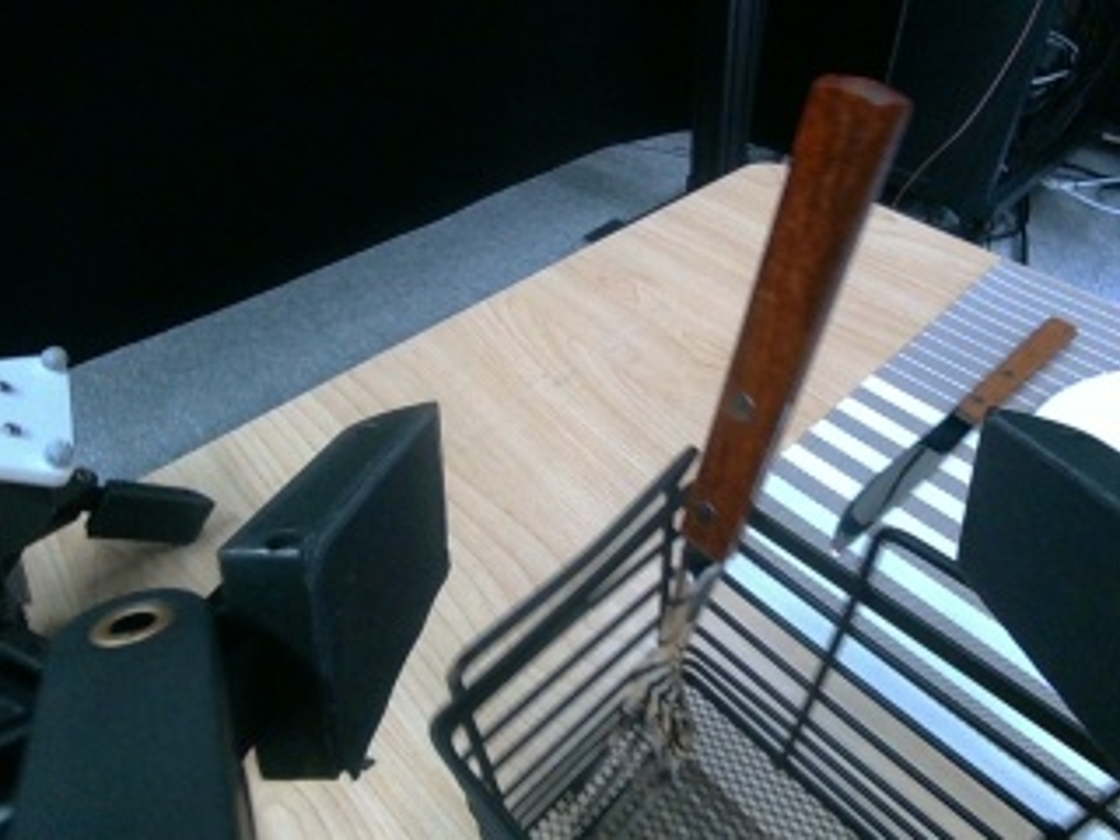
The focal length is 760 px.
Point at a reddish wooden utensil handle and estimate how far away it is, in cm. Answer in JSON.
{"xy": [855, 120], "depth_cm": 12.1}
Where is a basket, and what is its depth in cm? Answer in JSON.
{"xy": [747, 733], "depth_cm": 25.3}
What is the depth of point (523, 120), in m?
1.32
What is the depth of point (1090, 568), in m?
0.08
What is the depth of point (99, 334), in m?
1.06
